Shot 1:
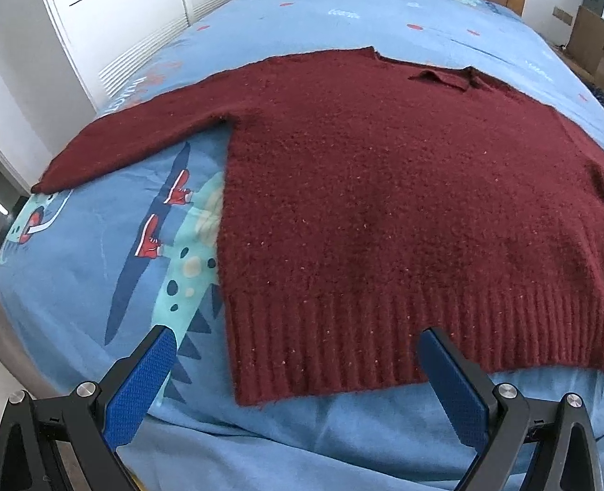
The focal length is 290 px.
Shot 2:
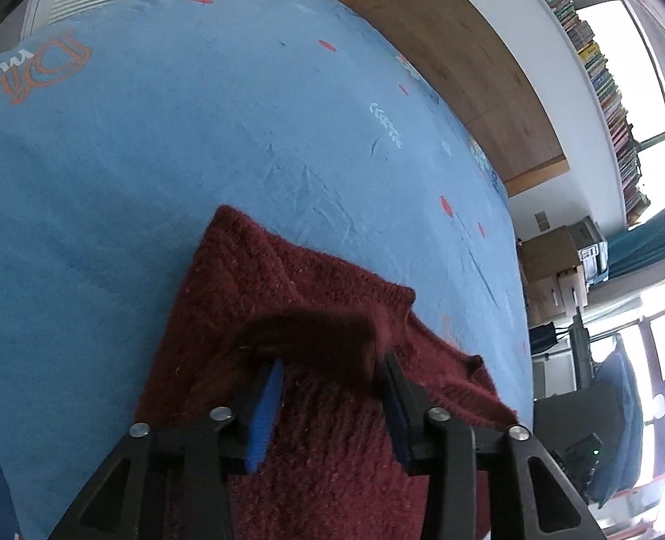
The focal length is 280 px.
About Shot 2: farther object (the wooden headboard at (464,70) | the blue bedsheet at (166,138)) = The wooden headboard
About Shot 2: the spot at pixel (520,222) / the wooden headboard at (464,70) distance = 45.6in
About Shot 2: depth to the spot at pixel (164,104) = 7.6in
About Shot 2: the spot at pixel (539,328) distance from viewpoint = 60.0in
